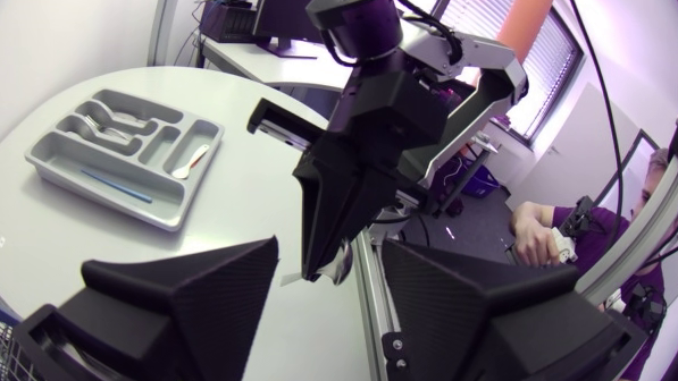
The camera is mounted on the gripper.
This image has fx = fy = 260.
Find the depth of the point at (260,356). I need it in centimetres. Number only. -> 25.4
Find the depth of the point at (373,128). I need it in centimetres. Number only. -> 16.3
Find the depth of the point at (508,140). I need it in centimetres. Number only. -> 267.6
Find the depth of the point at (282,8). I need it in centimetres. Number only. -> 96.6
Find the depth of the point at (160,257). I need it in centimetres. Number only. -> 28.3
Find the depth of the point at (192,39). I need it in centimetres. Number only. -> 107.9
